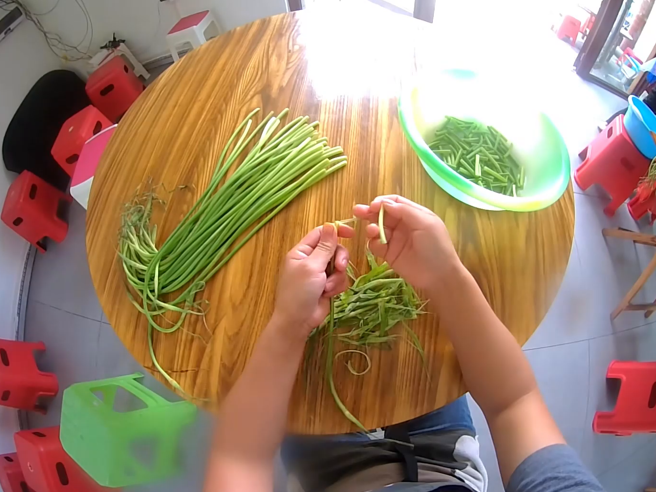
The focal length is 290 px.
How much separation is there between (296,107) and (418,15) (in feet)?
6.708

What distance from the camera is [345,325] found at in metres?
0.369

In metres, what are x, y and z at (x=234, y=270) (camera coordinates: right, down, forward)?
(-0.136, 0.036, 0.410)

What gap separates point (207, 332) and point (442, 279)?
31.8 cm

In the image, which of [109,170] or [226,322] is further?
[109,170]

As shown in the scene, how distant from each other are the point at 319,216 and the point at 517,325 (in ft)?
1.112

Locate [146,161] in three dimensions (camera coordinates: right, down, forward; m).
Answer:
(-0.379, -0.178, 0.509)

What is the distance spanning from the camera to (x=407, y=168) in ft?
1.490

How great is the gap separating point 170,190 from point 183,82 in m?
0.360

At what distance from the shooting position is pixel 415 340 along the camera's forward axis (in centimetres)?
35.7

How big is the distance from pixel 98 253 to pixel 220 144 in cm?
32.2

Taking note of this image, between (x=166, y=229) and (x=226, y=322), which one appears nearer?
(x=226, y=322)

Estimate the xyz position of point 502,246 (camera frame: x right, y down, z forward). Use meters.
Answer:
(0.268, 0.000, 0.394)

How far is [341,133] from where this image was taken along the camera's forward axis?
0.490 meters

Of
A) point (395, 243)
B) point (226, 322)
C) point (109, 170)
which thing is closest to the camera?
point (395, 243)

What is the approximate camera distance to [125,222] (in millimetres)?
453

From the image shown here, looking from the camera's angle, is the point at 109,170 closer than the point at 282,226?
No

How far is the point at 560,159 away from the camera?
352 millimetres

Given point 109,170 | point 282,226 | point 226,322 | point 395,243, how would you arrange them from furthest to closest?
point 109,170, point 282,226, point 226,322, point 395,243

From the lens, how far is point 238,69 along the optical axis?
0.596 m

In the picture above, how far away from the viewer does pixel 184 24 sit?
1249mm

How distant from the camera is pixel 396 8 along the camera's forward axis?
6.088 ft

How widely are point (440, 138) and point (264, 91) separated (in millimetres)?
369
